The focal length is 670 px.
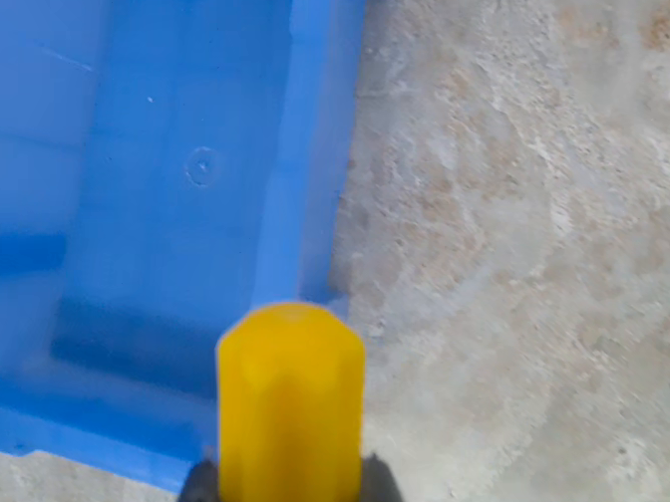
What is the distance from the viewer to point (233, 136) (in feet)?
0.999

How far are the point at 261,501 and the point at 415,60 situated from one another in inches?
8.97

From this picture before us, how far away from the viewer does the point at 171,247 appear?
0.313m

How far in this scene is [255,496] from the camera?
0.282ft

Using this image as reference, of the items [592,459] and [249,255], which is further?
[249,255]

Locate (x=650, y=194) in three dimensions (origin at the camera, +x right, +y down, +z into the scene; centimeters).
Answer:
(12.1, -2.3, 26.9)

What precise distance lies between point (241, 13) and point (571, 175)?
15.9cm

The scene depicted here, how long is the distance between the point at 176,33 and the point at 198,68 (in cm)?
2.0

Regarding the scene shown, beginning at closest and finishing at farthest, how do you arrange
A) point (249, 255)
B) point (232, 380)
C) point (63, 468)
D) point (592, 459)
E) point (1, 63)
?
point (232, 380), point (1, 63), point (592, 459), point (249, 255), point (63, 468)

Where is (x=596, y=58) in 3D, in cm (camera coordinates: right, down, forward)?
(10.5, -7.4, 26.9)

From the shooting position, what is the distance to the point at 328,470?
0.281 ft

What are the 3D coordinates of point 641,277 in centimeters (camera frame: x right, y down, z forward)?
(11.6, 0.7, 27.2)

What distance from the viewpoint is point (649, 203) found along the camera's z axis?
26.9 centimetres

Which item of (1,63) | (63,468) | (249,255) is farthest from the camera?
(63,468)

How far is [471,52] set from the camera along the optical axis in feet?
0.915

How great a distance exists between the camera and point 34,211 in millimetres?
296

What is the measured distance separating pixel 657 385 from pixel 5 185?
26.8 centimetres

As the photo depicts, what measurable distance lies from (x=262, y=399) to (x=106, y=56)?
0.275 meters

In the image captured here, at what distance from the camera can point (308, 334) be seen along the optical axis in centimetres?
8.4

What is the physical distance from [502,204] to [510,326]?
0.045 m

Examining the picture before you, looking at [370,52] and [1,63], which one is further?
[370,52]

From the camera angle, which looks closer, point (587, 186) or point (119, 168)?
point (587, 186)

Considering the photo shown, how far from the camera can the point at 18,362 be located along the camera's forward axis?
30.8 centimetres
